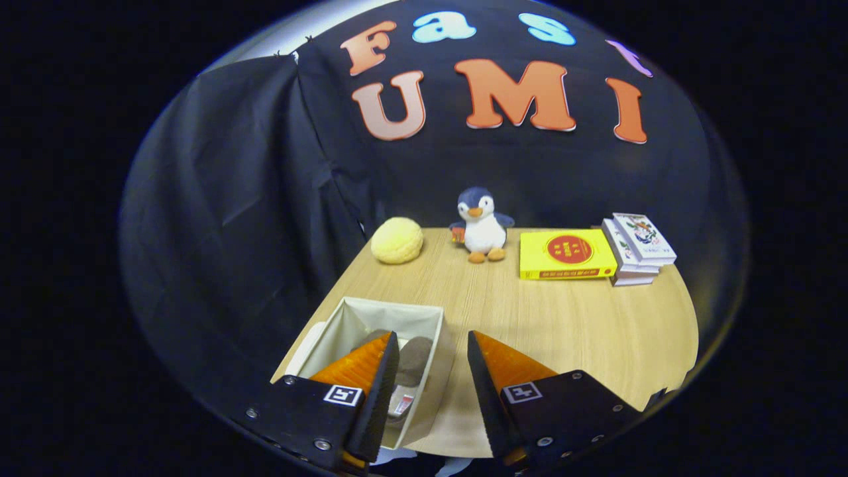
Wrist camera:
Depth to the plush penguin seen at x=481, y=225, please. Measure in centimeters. Approximately 57.5 cm.
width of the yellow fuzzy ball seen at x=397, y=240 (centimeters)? Approximately 16.3 cm.
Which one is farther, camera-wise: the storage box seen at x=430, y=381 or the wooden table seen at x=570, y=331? The wooden table.
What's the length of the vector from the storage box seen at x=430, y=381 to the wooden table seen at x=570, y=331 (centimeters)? Approximately 32.6 cm.
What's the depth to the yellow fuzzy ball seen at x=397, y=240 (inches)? Approximately 24.3 in.
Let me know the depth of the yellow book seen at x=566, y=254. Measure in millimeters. Approximately 487 mm.
